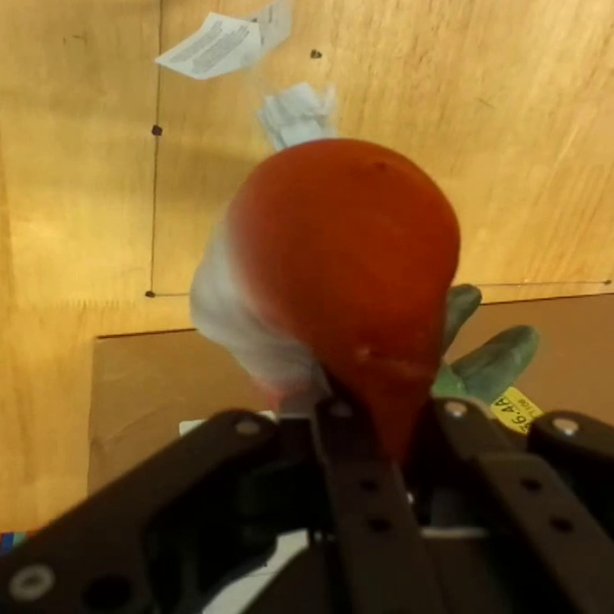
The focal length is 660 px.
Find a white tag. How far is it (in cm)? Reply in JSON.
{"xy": [219, 51], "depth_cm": 32.2}
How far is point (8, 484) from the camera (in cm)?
48.0
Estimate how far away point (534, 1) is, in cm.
33.2
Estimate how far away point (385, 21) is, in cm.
32.6
